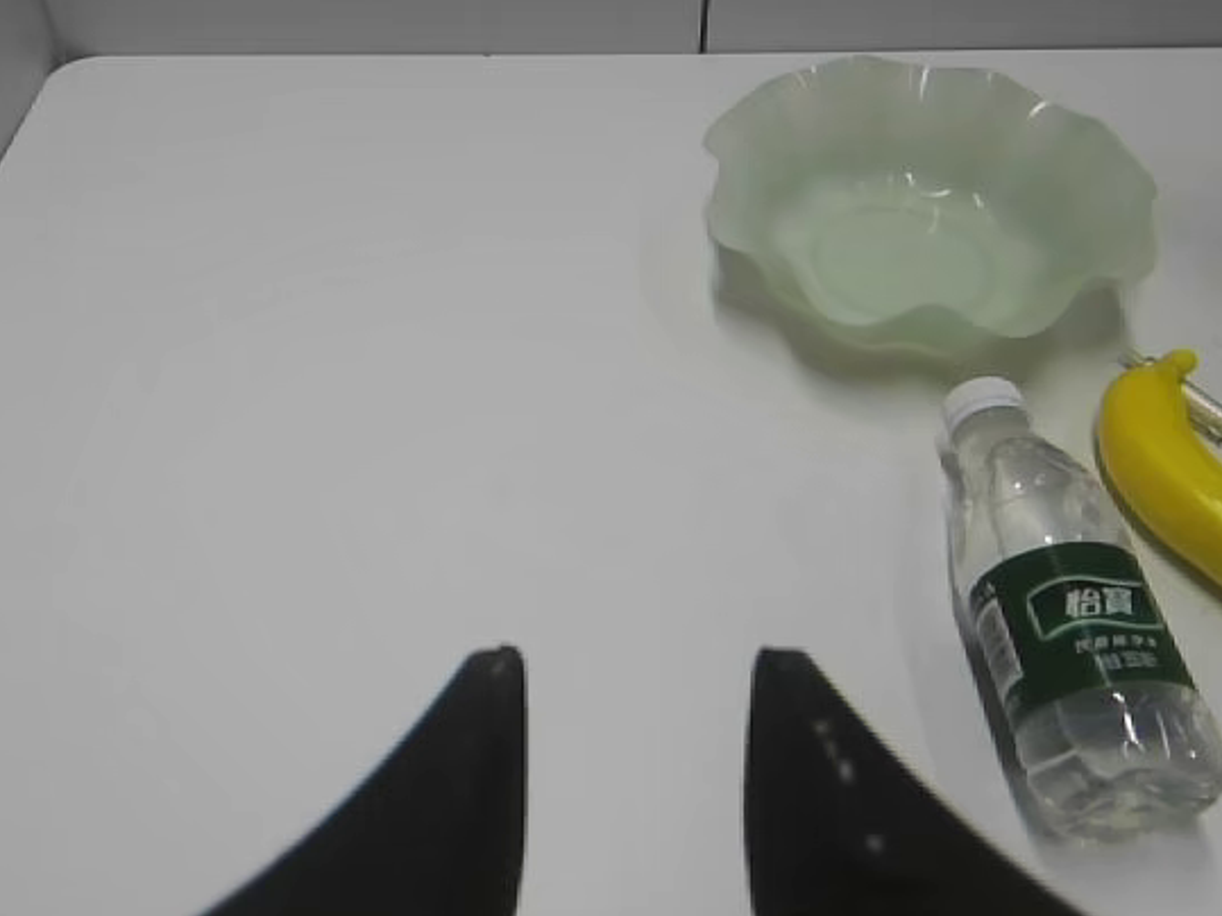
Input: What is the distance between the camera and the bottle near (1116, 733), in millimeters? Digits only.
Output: 328
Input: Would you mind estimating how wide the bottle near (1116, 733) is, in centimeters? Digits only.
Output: 5.5
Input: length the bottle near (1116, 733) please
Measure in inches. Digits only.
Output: 6.9
